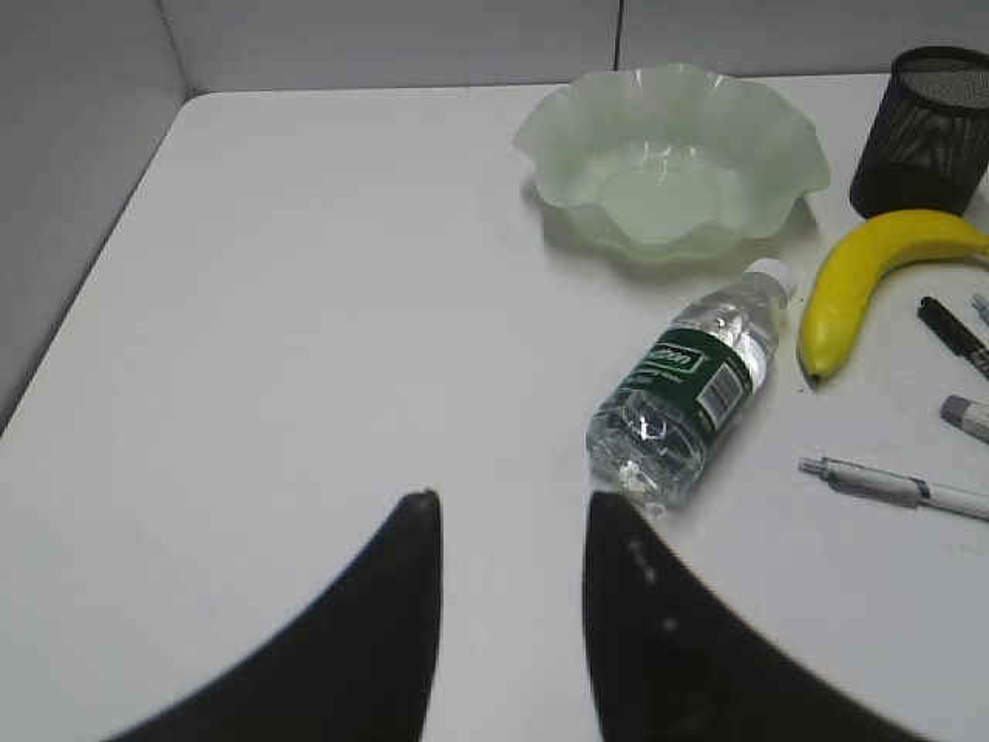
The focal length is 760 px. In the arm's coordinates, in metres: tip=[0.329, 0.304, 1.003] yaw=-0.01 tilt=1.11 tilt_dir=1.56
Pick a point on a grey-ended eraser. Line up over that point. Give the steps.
Grey-ended eraser: at (968, 416)
Spot straight below the gripper: below the picture
Offset right in the picture ≈ 0.256 m
Offset up in the picture ≈ 0.202 m
Picture right, in the arm's axes = (cos(yaw), sin(yaw)) = (cos(-0.01), sin(-0.01)) = (1.000, -0.010)
Picture up, in the arm's axes = (-sin(yaw), cos(yaw)) = (0.010, 1.000)
Move = offset right · picture right + offset up · picture up = 0.256 · (1.000, -0.010) + 0.202 · (0.010, 1.000) = (0.258, 0.199) m
Target = tip + move = (0.329, 0.304) + (0.258, 0.199) = (0.587, 0.503) m
Distance to move = √(0.258² + 0.199²) = 0.326 m
Lined up already (within 0.02 m)? 0.326 ≥ 0.02, so no
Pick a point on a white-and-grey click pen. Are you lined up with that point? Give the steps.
White-and-grey click pen: at (898, 486)
Spot straight below the gripper: below the picture
Offset right in the picture ≈ 0.204 m
Offset up in the picture ≈ 0.159 m
Picture right, in the arm's axes = (cos(yaw), sin(yaw)) = (cos(-0.01), sin(-0.01)) = (1.000, -0.010)
Picture up, in the arm's axes = (-sin(yaw), cos(yaw)) = (0.010, 1.000)
Move = offset right · picture right + offset up · picture up = 0.204 · (1.000, -0.010) + 0.159 · (0.010, 1.000) = (0.206, 0.157) m
Target = tip + move = (0.329, 0.304) + (0.206, 0.157) = (0.535, 0.461) m
Distance to move = √(0.206² + 0.157²) = 0.259 m
Lined up (within 0.02 m)? 0.259 ≥ 0.02, so no
